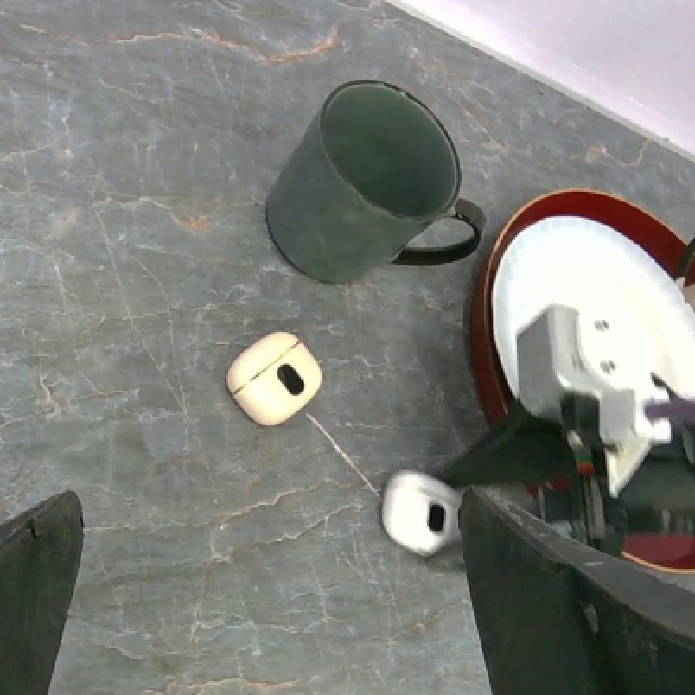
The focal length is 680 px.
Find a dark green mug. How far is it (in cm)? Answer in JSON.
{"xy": [374, 168], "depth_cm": 42.9}
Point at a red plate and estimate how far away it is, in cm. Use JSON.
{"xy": [680, 554], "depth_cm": 48.8}
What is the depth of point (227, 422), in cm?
38.1
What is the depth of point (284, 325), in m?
0.415
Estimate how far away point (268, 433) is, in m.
0.389
